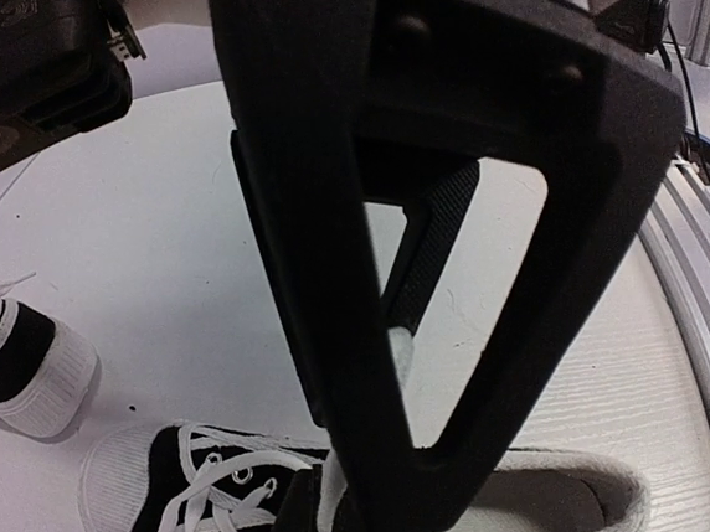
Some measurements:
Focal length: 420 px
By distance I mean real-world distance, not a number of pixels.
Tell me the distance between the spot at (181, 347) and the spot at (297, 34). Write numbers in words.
twenty-five centimetres

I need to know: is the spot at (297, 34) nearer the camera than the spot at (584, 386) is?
yes

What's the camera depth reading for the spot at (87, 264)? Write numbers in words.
thirty-one centimetres

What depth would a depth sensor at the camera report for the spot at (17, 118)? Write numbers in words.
six centimetres

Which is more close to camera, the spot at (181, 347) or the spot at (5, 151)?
the spot at (5, 151)

